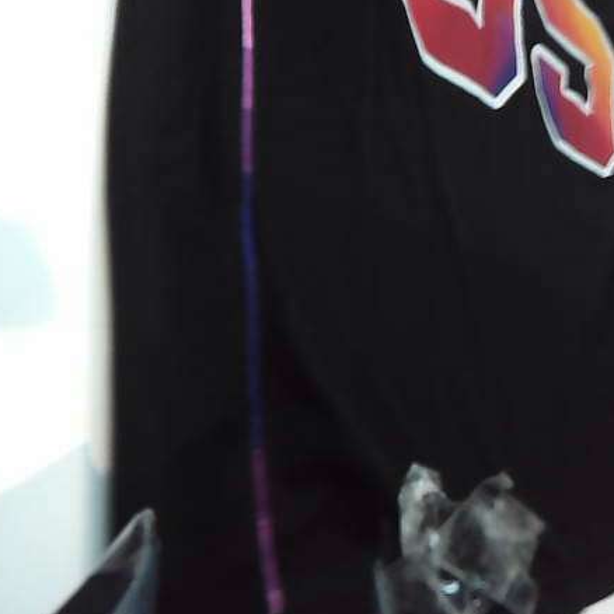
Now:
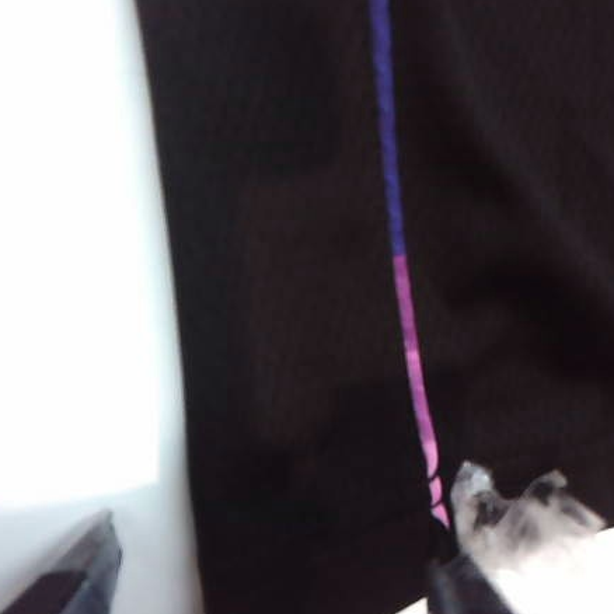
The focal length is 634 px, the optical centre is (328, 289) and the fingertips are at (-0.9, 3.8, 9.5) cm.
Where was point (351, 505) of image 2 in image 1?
out of view
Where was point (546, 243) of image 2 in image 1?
[350, 444]
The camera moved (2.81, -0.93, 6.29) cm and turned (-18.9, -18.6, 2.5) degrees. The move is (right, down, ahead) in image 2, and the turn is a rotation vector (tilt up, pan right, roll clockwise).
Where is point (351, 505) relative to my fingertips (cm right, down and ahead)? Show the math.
Match in image 1: out of view, so can't triangulate
Depth ≈ 11.9 cm
Right of the camera = (x - centre x) * depth / focal length = (351 - 328) * 11.9 / 634 = 0.4 cm
Down from the camera = (y - centre y) * depth / focal length = (505 - 289) * 11.9 / 634 = 4.1 cm
Offset = (right, down, depth) - fingertips = (0.4, 4.1, 11.9) - (-0.9, 3.8, 9.5) = (1.3, 0.3, 2.4) cm
Between the fingers? no
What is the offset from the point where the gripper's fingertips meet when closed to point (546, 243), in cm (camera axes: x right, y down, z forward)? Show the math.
Match in image 1: (350, 444)
Lens distortion: small
Corrected for the turn = (350, 444) rotated by (18.9, 18.6, -2.5) degrees = (567, 227)
Shift in x = 567 - 546 = 21 px
Pixels from centre = 567 - 328 = 239 px
Depth = (focal length * move right - pixels from centre * move ahead) / shift = (634 * 2.81 - 239 * 6.29) / 21 = (1781.54 - 1503.31) / 21 = 278.23 / 21 = 13.2 cm
Right of the camera = (x - centre x) * depth / focal length = (546 - 328) * 13.2 / 634 = 4.5 cm
Down from the camera = (y - centre y) * depth / focal length = (243 - 289) * 13.2 / 634 = -1.0 cm
Offset = (right, down, depth) - fingertips = (4.5, -1.0, 13.2) - (-0.9, 3.8, 9.5) = (5.4, -4.8, 3.7) cm
Between the fingers? no
